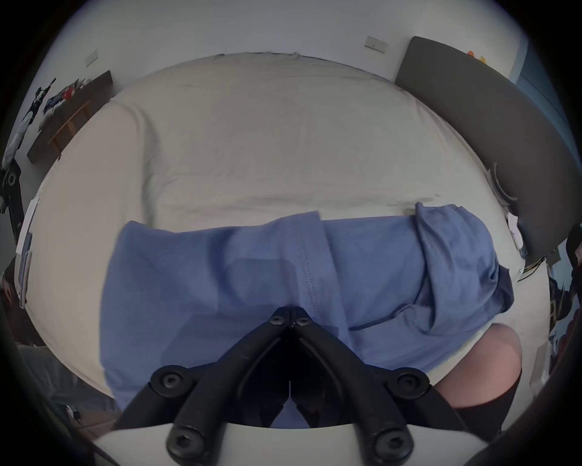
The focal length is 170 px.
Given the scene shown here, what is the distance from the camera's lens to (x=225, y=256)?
119 mm

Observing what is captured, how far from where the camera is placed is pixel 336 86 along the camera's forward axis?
0.387 metres

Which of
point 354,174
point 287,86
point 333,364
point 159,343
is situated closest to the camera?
point 333,364

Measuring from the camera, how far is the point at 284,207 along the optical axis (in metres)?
0.157

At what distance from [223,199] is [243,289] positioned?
8.9cm

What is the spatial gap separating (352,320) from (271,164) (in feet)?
0.564

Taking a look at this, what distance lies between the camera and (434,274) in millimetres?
128

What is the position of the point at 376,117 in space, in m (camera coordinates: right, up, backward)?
(0.192, 0.264, -0.303)

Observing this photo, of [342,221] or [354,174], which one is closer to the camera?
[342,221]

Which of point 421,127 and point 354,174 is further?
point 421,127

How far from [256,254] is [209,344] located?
0.253ft

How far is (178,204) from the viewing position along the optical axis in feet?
0.478

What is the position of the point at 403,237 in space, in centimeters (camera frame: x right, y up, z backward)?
(11.0, -0.3, -14.7)

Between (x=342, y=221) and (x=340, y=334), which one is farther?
(x=342, y=221)

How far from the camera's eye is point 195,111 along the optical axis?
0.235 m

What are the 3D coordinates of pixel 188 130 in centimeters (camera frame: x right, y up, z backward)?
(-15.7, 15.9, -20.4)

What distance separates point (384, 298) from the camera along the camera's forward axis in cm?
12.5

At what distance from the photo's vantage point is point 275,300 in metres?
0.110

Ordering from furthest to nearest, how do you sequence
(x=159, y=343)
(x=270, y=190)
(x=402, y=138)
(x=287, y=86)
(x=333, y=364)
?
(x=287, y=86) → (x=402, y=138) → (x=270, y=190) → (x=159, y=343) → (x=333, y=364)

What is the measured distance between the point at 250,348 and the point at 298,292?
0.054m

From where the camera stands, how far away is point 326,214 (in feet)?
0.520

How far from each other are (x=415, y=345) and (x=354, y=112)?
15.90 inches

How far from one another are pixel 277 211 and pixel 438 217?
0.181m
